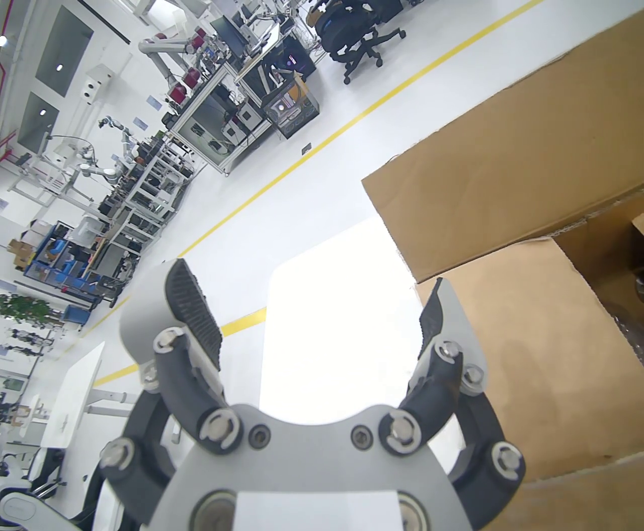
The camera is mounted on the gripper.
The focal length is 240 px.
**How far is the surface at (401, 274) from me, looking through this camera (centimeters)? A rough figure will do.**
45 centimeters

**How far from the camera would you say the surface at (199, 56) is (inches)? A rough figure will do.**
114 inches

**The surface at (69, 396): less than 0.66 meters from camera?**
no

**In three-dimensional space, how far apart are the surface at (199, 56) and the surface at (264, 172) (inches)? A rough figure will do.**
74 inches

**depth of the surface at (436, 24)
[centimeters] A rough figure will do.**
199 centimeters

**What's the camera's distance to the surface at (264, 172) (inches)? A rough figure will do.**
106 inches

